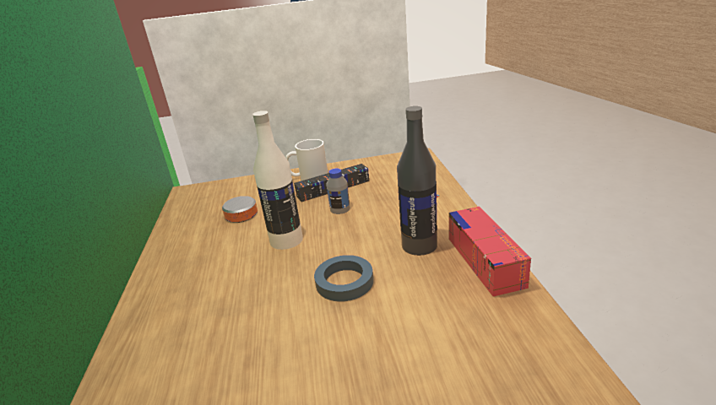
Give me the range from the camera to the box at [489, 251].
Roughly 81.8 cm.

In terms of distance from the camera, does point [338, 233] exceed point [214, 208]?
No.

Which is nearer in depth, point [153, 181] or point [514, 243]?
Point [514, 243].

